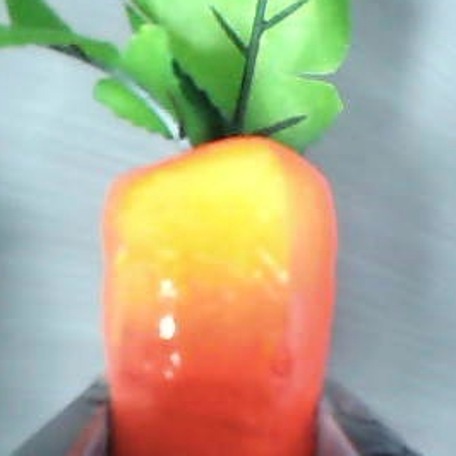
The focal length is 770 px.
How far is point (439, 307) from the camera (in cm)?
17.0
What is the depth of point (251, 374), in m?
0.104
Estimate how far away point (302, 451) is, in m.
0.111
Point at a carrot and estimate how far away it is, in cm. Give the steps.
Position in the image: (222, 234)
Edge pixels: (110, 399), (318, 399)
Apparent size = 318 - 110 = 208 px
Real size ≈ 3.0 cm
Depth = focal length · real size / apparent size = 770 · 3.0 / 208 = 11.1 cm
